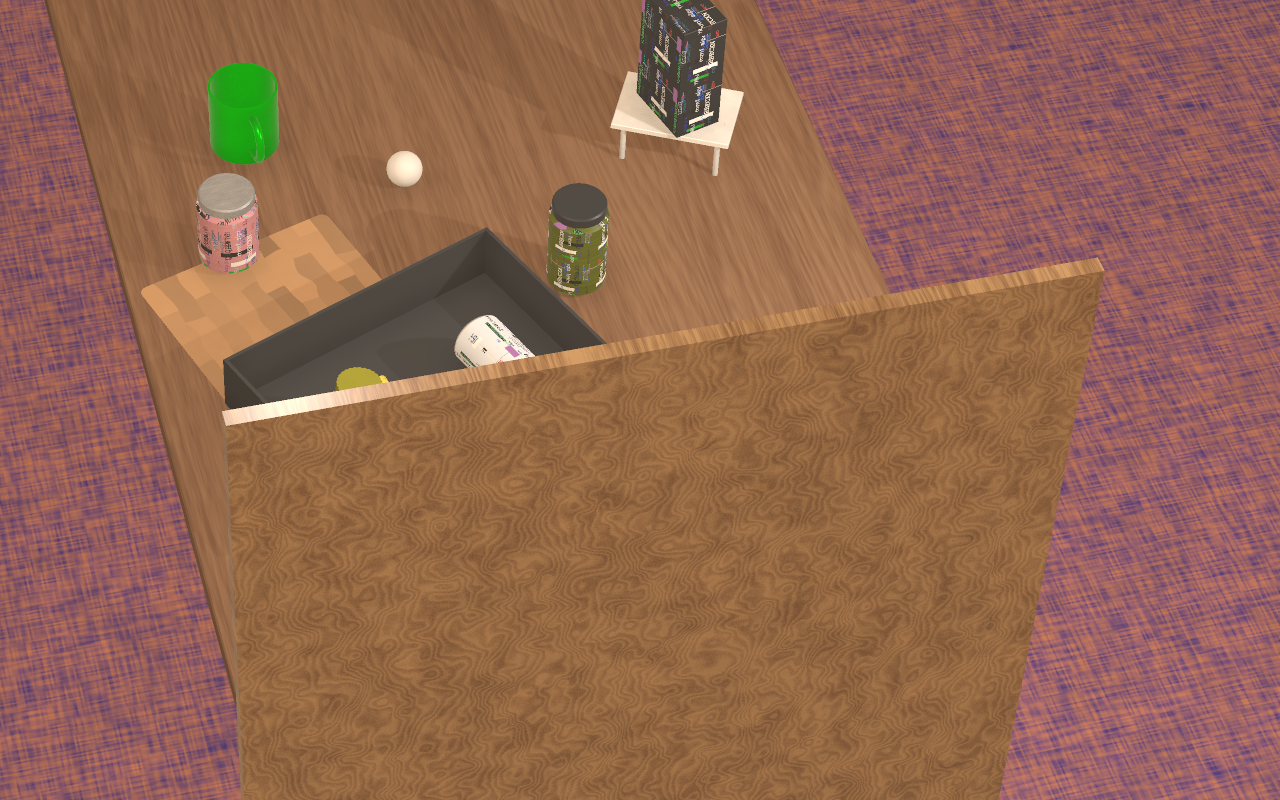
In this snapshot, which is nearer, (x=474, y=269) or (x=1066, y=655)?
(x=474, y=269)

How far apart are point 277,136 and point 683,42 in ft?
1.764

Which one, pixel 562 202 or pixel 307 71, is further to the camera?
pixel 307 71

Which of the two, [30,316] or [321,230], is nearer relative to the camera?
[321,230]

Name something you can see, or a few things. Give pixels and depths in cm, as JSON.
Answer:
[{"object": "ball", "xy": [404, 168], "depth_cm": 457.8}, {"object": "box", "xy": [682, 62], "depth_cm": 451.0}]

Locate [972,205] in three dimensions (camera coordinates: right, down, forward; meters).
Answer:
(0.533, -0.312, 5.932)

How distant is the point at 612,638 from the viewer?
4.043 m

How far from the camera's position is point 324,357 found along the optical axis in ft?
14.440

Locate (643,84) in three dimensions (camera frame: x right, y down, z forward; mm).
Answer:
(4, -395, 4628)

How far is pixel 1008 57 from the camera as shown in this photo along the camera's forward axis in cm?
617.8

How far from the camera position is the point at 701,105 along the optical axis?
458.6 centimetres

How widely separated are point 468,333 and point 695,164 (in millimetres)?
464

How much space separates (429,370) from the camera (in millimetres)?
4395

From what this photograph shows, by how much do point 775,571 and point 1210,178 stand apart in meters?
2.181

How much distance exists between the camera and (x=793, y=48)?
6167 mm

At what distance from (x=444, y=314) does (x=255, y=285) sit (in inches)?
9.20

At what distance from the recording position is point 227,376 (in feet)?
14.120

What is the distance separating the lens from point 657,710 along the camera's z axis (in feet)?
13.660
